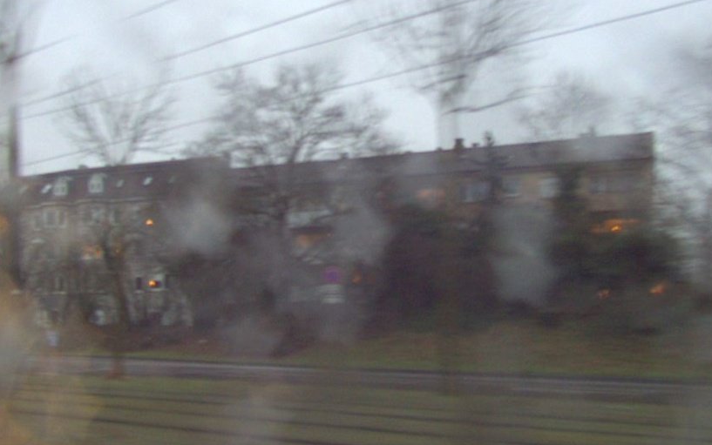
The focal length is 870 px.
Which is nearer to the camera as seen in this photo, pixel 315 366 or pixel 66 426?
pixel 66 426

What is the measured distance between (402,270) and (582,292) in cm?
683

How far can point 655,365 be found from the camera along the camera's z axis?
24.5 metres

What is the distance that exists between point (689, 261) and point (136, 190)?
5563cm

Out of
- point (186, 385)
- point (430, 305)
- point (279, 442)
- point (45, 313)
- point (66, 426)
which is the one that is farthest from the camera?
point (45, 313)

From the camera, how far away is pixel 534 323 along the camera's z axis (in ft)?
96.5

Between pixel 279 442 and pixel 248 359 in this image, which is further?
pixel 248 359

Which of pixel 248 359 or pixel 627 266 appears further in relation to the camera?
pixel 248 359

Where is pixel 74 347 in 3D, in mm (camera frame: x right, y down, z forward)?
(-16060, 6854, 48314)

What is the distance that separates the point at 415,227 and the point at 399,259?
1487mm

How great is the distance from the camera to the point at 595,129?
1495 inches

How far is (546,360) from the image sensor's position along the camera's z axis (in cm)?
2713

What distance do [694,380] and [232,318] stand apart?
24.7 metres

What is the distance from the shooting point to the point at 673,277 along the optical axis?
30.0m

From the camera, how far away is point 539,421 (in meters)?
12.6

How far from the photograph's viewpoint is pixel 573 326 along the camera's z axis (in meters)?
28.5

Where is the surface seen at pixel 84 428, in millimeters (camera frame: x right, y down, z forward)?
(-3837, 2813, 11885)

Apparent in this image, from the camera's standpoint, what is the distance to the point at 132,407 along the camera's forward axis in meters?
14.8

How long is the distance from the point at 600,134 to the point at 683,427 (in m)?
26.3

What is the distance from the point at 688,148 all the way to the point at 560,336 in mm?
13914

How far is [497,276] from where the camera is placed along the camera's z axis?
31.4 meters

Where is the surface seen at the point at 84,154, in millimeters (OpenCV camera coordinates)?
(-7402, -1793, 23529)

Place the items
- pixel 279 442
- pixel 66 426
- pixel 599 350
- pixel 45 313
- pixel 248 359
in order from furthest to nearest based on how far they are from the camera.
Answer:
pixel 45 313 > pixel 248 359 > pixel 599 350 > pixel 66 426 > pixel 279 442
